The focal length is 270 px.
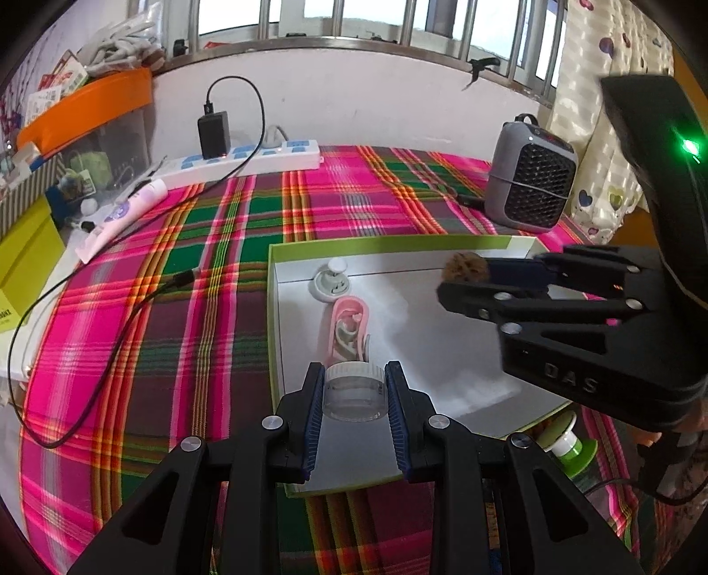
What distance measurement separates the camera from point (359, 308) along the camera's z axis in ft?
0.531

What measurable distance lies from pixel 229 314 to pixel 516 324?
16.8cm

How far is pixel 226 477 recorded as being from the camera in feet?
0.201

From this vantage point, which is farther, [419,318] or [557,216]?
[557,216]

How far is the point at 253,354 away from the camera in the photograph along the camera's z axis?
15.5cm

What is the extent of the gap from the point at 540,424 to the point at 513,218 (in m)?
0.232

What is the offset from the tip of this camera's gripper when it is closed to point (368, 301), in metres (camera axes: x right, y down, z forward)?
(0.010, -0.034, 0.059)

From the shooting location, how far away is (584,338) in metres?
0.067

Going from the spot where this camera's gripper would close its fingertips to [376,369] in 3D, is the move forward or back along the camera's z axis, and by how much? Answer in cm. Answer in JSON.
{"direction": "back", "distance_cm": 2.0}

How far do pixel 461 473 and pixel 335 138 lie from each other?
0.577 meters

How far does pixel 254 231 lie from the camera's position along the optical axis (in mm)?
236

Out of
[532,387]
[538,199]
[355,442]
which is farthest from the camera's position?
[538,199]

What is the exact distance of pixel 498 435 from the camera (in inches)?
5.12

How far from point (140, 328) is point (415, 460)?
199 mm

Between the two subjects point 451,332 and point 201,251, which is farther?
point 201,251

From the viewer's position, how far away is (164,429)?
0.115m

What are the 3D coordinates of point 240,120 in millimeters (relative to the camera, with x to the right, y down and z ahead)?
(-223, -352, 415)

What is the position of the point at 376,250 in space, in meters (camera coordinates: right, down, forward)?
(0.016, -0.036, 0.193)

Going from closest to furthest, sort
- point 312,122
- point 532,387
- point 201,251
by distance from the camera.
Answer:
point 532,387
point 201,251
point 312,122

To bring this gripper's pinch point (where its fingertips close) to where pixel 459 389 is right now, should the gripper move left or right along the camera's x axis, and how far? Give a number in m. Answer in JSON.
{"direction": "right", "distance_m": 0.064}

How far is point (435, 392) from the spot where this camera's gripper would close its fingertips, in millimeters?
54

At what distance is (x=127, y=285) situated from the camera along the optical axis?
17.9 centimetres

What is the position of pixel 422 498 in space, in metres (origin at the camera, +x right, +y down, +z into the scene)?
(0.034, 0.100, 0.108)

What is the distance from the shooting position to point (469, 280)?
5.71 inches

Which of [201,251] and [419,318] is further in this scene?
[201,251]

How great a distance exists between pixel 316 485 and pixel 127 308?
0.193 metres

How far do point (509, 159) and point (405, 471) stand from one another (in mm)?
298
